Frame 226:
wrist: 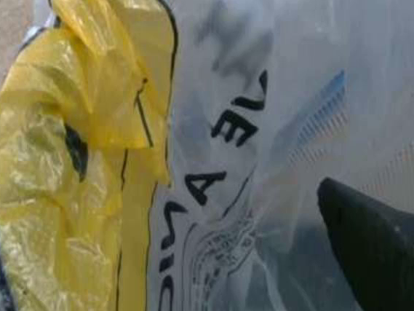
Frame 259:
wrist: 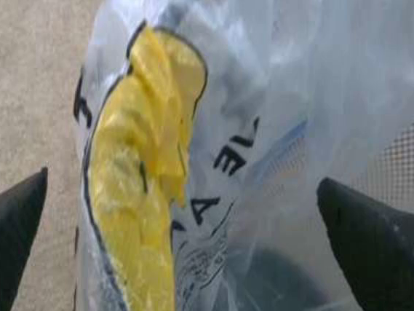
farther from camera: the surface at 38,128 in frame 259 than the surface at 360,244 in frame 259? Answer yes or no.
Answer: Yes.
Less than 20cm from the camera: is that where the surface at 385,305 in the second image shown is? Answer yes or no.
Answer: Yes.
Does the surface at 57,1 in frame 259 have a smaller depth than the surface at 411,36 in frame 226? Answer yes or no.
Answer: No.
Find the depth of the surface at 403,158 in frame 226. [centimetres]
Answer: 20.7cm.
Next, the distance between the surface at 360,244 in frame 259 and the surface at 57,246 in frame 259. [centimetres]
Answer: 30.8cm.
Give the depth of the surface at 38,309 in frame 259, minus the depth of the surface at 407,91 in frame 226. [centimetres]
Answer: 12.1cm.
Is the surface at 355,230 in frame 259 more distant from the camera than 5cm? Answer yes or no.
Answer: Yes.
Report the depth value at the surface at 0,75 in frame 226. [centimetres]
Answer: 37.9cm.
